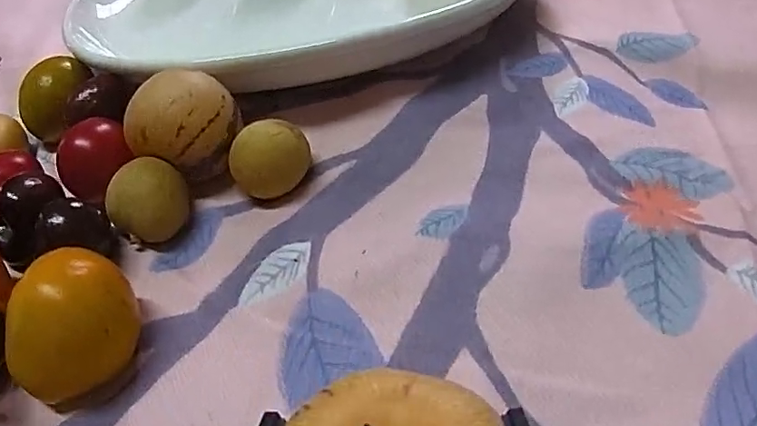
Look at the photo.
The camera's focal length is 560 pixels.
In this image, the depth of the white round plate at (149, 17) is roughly 26.6 cm.
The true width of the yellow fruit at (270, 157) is 2.6 cm.
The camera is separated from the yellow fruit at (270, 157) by 16.4 cm.
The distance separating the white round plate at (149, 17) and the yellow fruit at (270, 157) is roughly 18.1 cm.
